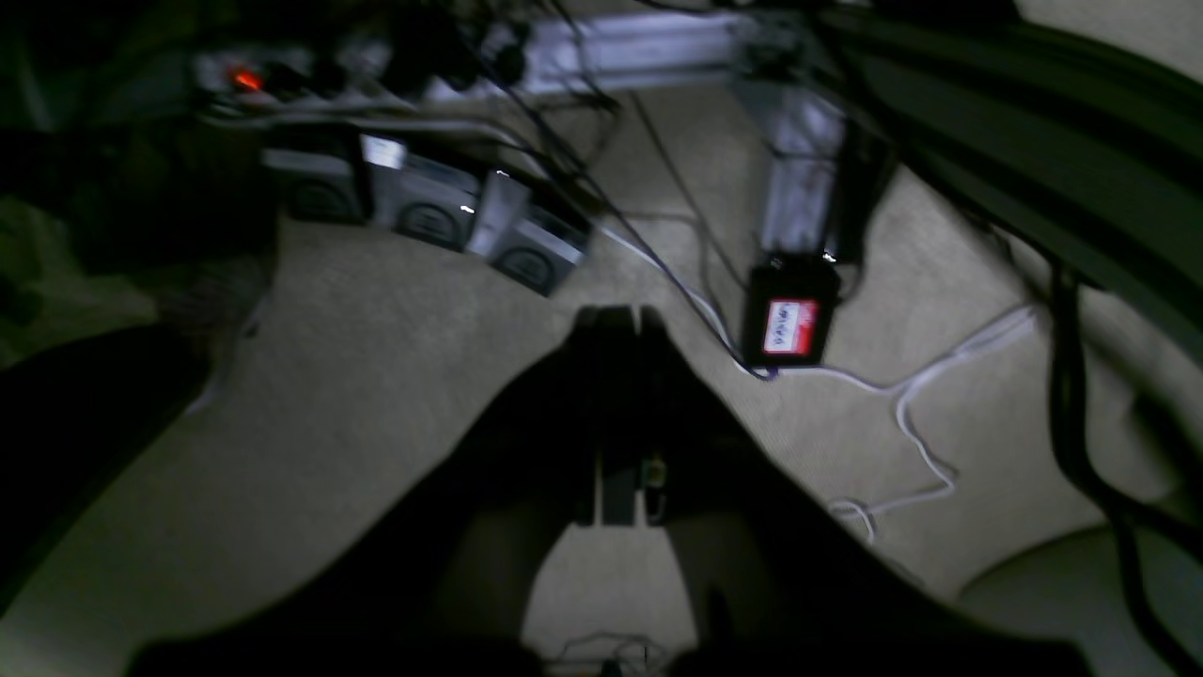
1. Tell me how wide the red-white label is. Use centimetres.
6.0 centimetres
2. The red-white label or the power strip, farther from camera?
The red-white label
